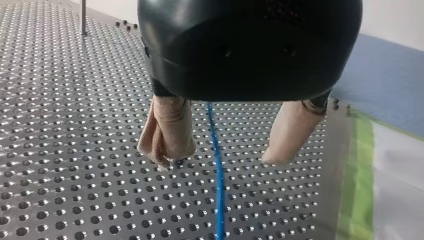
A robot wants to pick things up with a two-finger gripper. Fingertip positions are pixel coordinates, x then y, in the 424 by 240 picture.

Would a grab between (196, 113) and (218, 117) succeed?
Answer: No

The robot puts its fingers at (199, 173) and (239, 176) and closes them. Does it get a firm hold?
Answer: No

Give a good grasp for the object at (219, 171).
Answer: [[203, 141], [222, 143]]

